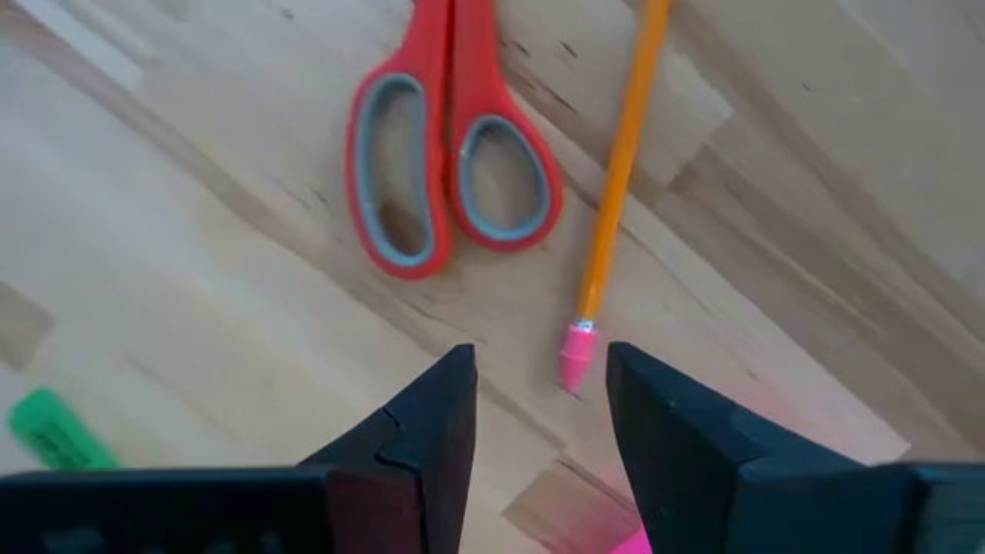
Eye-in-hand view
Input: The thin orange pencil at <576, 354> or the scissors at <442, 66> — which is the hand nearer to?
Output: The thin orange pencil.
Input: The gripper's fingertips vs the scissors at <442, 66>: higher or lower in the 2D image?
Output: Lower.
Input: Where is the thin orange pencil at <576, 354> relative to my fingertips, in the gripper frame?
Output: Right: 1.7 cm / down: 3.6 cm / forward: 6.8 cm.
